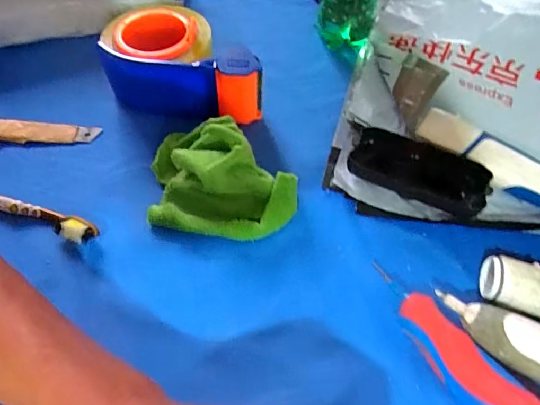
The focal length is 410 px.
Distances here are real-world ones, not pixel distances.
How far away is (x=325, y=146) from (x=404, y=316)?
166mm

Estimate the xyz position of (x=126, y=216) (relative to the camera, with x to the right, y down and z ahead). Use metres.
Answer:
(-0.118, 0.011, 0.331)

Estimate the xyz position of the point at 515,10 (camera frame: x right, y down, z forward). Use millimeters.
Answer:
(250, -195, 422)

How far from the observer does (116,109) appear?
1.299 ft

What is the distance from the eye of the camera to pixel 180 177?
33.2 centimetres

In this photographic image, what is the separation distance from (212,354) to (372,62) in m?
0.31

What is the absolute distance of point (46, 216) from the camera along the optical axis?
1.072 ft

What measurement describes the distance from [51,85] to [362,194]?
1.101ft

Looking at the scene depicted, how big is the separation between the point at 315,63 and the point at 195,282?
27.2 cm

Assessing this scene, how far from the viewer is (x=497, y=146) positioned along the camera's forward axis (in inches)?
13.48

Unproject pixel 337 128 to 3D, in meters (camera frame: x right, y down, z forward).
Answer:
(0.063, -0.070, 0.386)

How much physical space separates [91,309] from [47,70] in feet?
0.91

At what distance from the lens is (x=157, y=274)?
30.7 cm

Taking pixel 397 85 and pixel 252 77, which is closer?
pixel 252 77

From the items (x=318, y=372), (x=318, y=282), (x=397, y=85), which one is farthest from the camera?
(x=397, y=85)

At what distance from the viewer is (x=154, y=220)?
12.68 inches

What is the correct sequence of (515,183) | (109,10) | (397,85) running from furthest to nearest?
(109,10)
(397,85)
(515,183)

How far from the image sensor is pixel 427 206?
1.102 feet

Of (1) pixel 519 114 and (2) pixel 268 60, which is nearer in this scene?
(1) pixel 519 114

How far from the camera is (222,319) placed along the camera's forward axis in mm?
291

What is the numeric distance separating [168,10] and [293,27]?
14.7 centimetres

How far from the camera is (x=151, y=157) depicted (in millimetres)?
361
